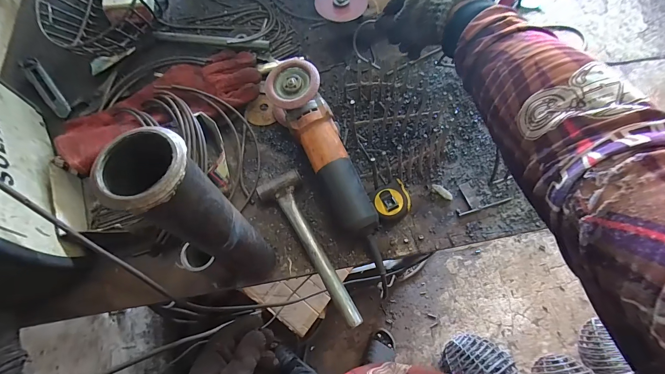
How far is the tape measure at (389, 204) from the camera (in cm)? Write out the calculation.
Edges: (380, 187), (398, 221)
Actual size ≈ 5.9 cm
Size in the image = sqrt((398 - 380)^2 + (221 - 187)^2) = 38 px
Focal length ≈ 300 px
Depth = focal length * actual size / size in the image = 300 * 5.9 / 38 = 46.6 cm
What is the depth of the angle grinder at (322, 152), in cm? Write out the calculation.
Edges: (289, 58), (380, 275)
Actual size ≈ 34.9 cm
Size in the image = sqrt((380 - 289)^2 + (275 - 58)^2) = 235 px
Depth = focal length * actual size / size in the image = 300 * 34.9 / 235 = 44.6 cm
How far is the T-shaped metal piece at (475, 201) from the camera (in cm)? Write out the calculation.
Edges: (456, 213), (512, 196)
Actual size ≈ 9.2 cm
Size in the image = sqrt((512 - 456)^2 + (213 - 196)^2) = 59 px
Depth = focal length * actual size / size in the image = 300 * 9.2 / 59 = 46.8 cm
